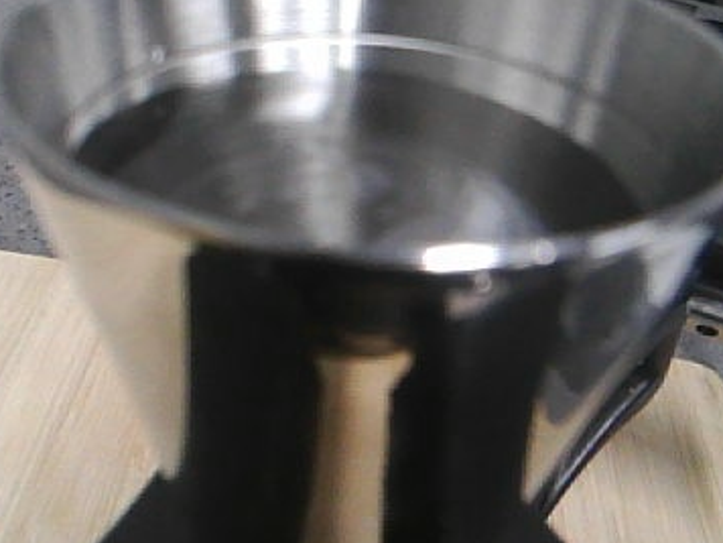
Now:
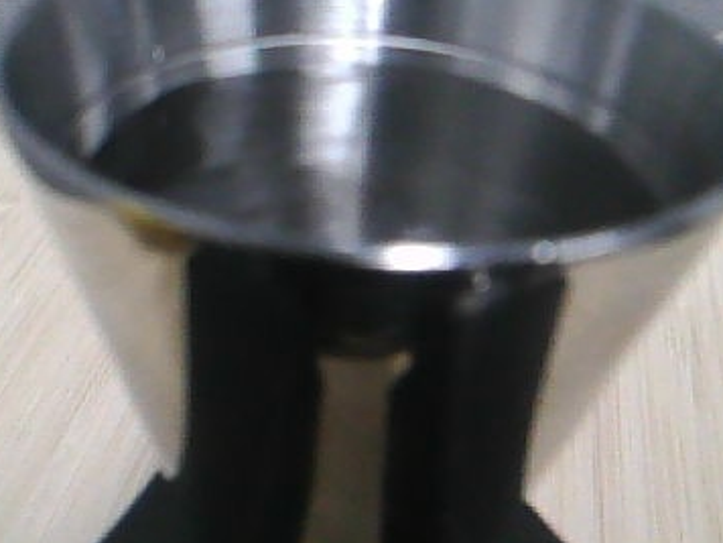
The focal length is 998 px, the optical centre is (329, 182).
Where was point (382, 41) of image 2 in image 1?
moved
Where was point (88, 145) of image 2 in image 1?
moved
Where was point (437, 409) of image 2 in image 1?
on the gripper
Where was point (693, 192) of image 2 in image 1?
on the gripper
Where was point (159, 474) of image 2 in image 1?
on the gripper
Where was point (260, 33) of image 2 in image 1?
moved
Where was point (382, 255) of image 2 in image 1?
moved
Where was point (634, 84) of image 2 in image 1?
moved
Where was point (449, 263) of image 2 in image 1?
moved
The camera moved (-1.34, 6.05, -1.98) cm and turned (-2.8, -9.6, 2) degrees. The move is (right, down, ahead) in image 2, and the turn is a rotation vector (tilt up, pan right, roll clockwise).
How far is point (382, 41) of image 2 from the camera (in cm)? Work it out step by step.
In image 1: it moved, so can't triangulate
Depth ~ 10.5 cm
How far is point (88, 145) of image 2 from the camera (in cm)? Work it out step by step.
In image 1: it moved, so can't triangulate
Depth ~ 9.1 cm
